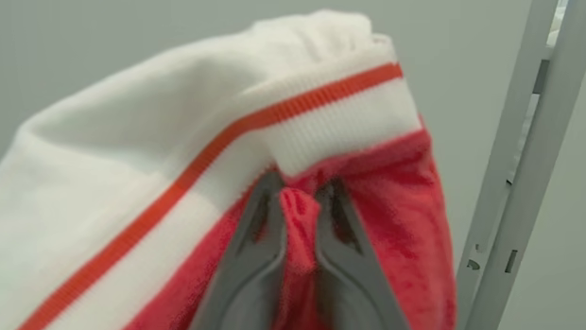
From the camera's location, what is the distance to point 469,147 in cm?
56.1

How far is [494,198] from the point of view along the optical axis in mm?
585

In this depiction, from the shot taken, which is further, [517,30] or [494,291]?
[494,291]

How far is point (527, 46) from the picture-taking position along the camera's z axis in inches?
20.90

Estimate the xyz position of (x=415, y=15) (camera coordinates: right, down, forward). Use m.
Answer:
(0.136, -0.167, 0.516)

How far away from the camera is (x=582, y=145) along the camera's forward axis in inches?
22.20

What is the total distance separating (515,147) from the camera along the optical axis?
1.862ft

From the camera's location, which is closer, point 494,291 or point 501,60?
point 501,60

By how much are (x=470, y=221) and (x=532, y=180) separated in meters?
0.091

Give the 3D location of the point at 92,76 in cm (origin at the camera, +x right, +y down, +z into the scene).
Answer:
(-23.3, -10.4, 52.6)

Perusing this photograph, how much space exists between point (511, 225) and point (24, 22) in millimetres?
639

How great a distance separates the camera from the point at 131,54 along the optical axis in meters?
0.520

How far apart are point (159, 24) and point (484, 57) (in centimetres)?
37.1

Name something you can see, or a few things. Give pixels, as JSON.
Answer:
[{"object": "garment", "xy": [391, 252]}]

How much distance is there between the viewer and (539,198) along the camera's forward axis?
586mm

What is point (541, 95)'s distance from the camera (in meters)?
0.551

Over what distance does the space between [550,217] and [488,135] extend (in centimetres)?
14.2
